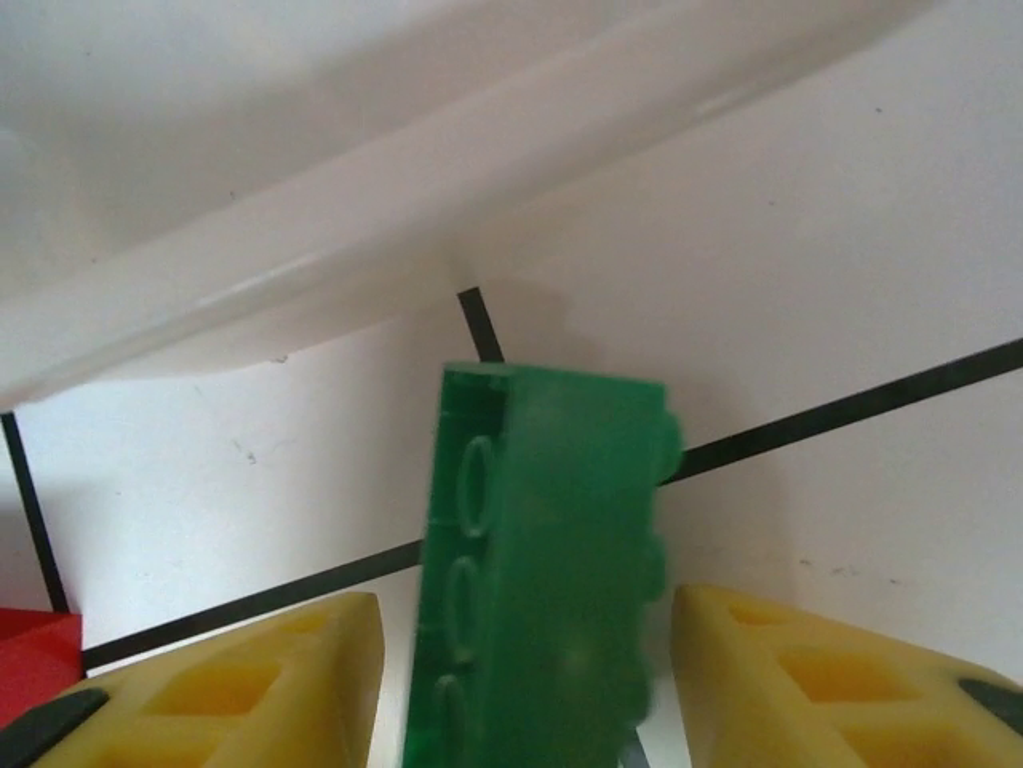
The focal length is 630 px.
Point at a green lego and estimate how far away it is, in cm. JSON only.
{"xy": [541, 551], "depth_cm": 7.1}
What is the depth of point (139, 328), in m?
0.115
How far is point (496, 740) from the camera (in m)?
0.069
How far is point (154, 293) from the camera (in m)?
0.115
